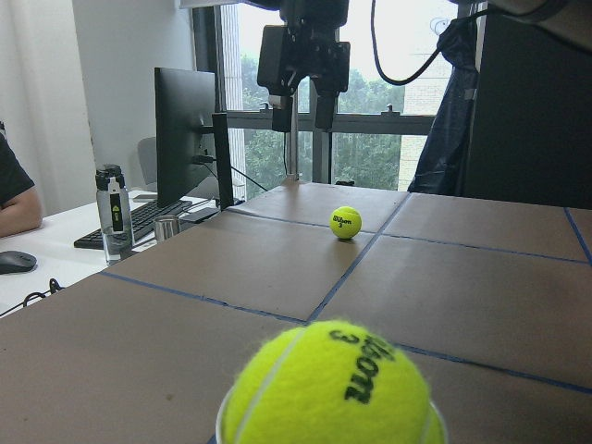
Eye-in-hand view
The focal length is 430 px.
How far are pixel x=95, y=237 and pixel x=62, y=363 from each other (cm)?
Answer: 73.6
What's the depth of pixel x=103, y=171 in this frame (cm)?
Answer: 96.9
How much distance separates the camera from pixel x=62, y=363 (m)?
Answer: 0.514
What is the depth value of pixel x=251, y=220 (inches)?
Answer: 41.3
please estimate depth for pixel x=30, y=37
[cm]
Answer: 212.5
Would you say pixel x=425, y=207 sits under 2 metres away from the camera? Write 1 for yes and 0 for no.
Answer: 1
